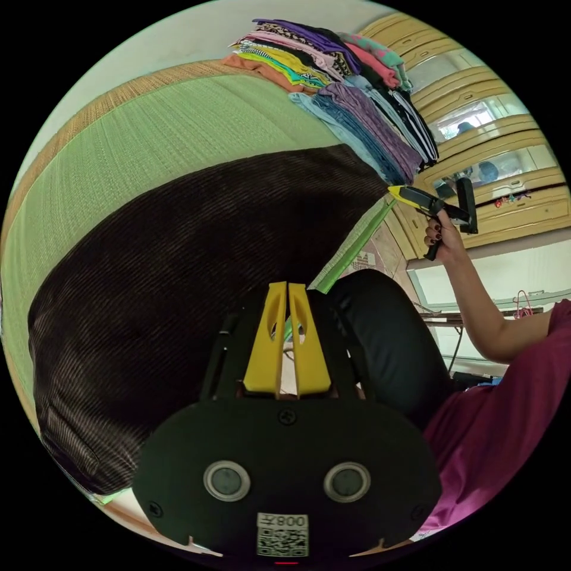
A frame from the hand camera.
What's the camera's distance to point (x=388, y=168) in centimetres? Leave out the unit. 64.7
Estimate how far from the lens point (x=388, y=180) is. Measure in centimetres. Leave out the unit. 69.4
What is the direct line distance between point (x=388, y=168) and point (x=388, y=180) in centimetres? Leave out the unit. 6.8
